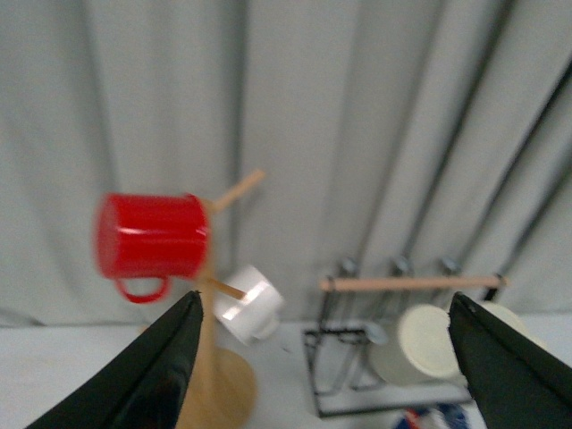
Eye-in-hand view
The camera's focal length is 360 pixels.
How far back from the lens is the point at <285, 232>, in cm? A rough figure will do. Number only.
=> 41
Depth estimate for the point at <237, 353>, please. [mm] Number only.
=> 506
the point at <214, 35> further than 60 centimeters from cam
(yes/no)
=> no
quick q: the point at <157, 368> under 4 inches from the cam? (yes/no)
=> yes
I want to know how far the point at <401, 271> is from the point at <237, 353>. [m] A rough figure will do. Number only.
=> 0.26
